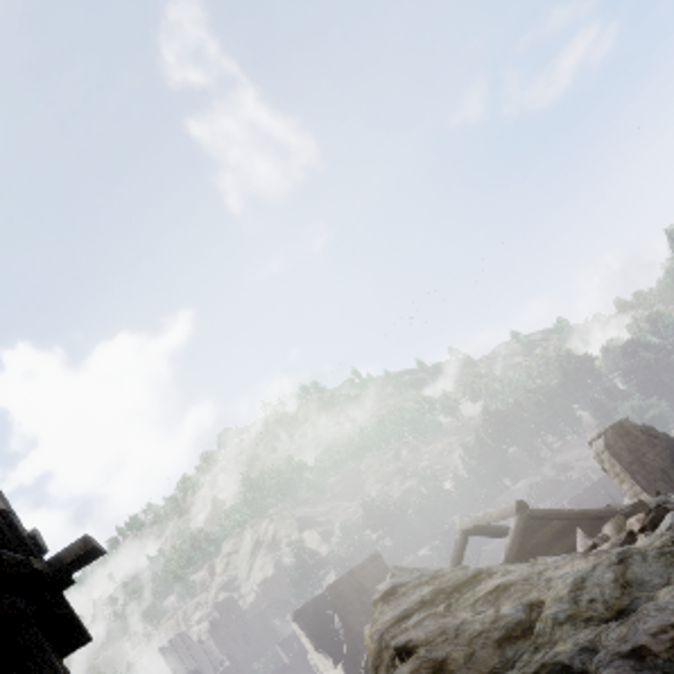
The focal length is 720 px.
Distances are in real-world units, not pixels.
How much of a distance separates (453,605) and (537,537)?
18.3m

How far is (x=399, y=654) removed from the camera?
472 cm

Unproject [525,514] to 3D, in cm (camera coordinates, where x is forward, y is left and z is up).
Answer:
(2272, -547, -546)

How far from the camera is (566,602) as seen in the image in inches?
183

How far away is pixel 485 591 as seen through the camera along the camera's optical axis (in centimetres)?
570

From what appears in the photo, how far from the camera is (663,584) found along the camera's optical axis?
4.70 metres

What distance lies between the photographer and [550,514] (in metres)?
23.0

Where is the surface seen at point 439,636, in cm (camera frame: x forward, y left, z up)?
(475, -64, -197)

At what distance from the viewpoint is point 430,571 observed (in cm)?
661

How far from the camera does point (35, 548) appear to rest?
206 inches

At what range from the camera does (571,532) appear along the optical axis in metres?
23.1

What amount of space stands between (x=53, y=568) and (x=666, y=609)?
366 cm

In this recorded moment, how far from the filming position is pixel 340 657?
46357 mm

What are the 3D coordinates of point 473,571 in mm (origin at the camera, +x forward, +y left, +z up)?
(6462, -1144, -2070)
